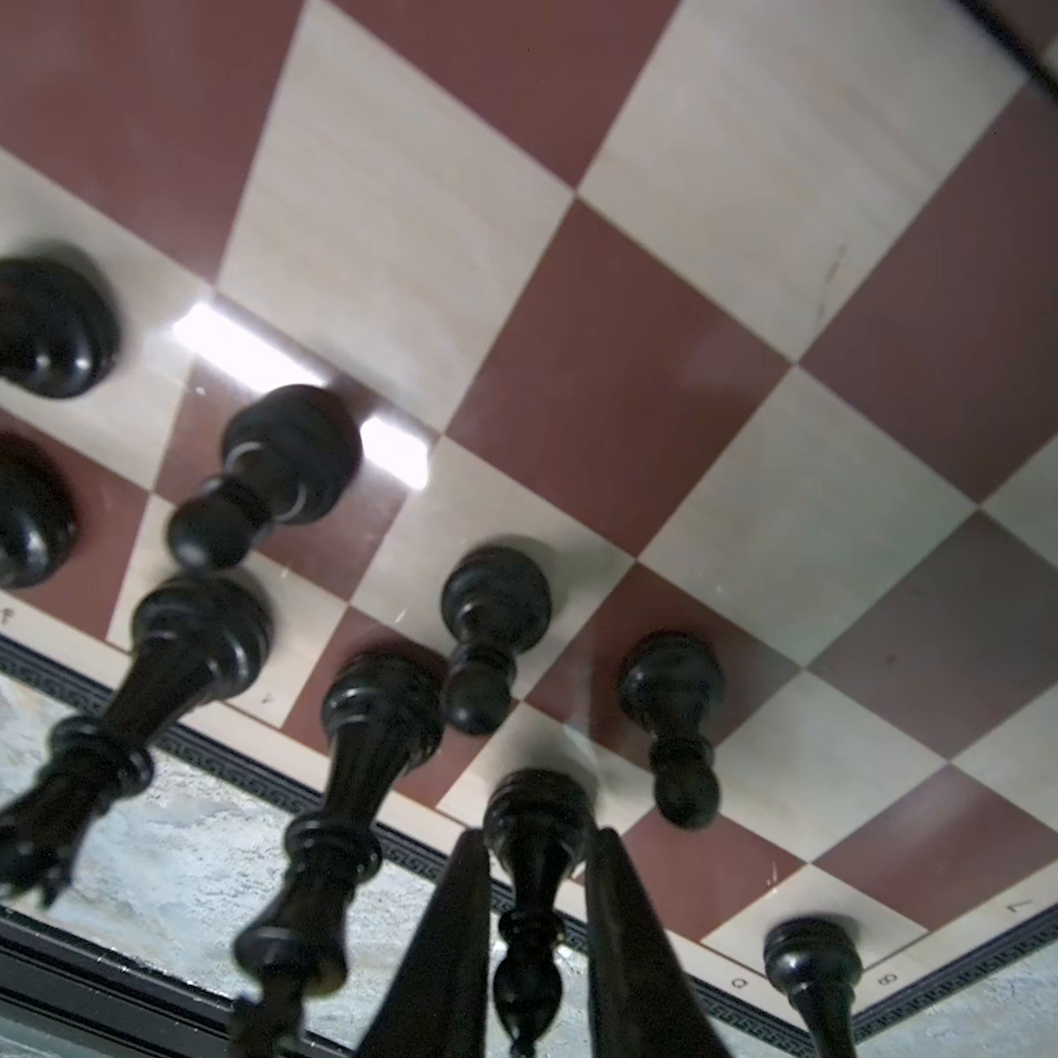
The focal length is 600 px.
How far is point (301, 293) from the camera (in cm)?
7.1
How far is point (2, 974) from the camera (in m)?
0.183
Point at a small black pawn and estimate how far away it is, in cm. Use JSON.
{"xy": [291, 438], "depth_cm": 7.3}
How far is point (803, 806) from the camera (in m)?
0.102
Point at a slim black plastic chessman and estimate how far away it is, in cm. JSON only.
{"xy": [203, 622], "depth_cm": 8.6}
